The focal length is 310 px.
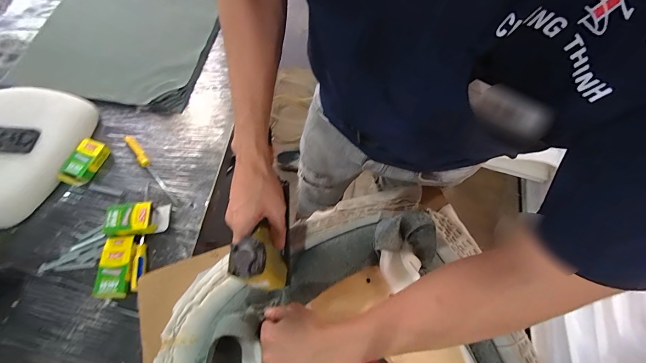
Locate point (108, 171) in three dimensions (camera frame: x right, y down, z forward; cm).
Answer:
(-63.9, -3.0, 93.4)

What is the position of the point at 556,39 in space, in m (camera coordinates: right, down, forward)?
(0.129, -0.078, 0.173)

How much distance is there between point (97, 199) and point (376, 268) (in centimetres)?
84.4

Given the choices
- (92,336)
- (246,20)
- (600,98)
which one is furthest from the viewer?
(92,336)

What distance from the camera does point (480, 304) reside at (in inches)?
10.63

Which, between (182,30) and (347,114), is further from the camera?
(182,30)

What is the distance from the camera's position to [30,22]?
119.5 centimetres

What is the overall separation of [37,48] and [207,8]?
2.104ft

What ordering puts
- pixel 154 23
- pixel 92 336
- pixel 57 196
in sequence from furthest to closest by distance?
pixel 154 23 → pixel 57 196 → pixel 92 336

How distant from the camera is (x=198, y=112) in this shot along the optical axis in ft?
3.343

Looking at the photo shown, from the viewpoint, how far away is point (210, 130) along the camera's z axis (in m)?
0.987

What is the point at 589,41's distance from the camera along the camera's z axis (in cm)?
15.9

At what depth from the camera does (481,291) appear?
0.269 metres

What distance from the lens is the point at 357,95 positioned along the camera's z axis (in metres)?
0.373

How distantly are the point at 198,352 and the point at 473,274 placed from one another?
409mm

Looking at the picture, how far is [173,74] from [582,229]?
3.900 ft

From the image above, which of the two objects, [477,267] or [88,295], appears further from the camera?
[88,295]

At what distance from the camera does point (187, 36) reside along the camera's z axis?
1335mm

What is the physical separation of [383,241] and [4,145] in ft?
3.638

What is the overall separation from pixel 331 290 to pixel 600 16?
17.08 inches

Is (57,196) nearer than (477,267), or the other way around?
(477,267)

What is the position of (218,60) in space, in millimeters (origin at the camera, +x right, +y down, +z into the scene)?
(-362, -417, 1083)

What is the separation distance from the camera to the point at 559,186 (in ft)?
0.711
